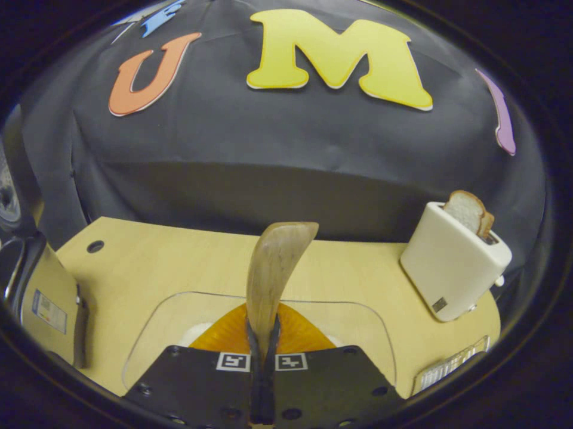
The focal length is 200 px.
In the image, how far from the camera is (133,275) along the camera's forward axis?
0.256 meters

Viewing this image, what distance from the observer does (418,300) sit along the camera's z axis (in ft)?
0.838

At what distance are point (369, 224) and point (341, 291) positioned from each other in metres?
0.196

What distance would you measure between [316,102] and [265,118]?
0.099 m

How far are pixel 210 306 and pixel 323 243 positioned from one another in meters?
0.271

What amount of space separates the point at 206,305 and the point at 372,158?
0.381 meters

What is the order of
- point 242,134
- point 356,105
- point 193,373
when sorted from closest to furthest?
point 193,373
point 356,105
point 242,134

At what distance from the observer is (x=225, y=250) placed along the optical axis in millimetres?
365

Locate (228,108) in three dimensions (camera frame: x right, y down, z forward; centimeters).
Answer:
(-10.1, -23.9, 32.0)

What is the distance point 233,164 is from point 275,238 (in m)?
0.318

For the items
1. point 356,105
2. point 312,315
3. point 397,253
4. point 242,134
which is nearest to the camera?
point 312,315

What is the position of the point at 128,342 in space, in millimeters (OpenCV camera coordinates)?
(-198, 185, 131)

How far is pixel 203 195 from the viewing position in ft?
1.387

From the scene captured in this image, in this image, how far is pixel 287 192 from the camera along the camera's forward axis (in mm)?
387

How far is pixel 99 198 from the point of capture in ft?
1.579

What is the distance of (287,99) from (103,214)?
0.778m

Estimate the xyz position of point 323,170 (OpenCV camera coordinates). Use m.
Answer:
(0.068, -0.091, 0.347)

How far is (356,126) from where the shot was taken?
0.982 feet

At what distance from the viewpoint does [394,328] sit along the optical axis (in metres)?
0.204

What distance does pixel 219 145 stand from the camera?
1.160 ft

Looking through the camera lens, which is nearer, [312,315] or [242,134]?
[312,315]

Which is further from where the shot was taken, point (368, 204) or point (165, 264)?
point (368, 204)
